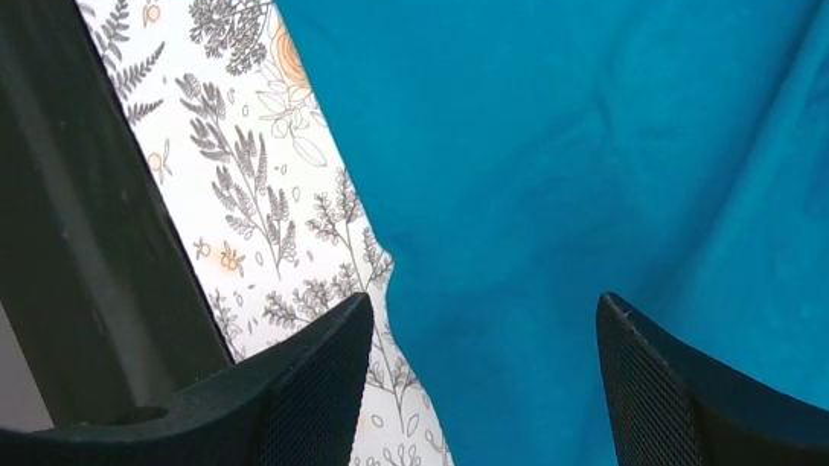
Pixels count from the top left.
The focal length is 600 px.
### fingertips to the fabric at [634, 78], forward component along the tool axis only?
11 centimetres

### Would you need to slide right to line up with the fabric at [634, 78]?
Yes

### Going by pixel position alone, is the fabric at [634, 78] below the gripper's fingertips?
No

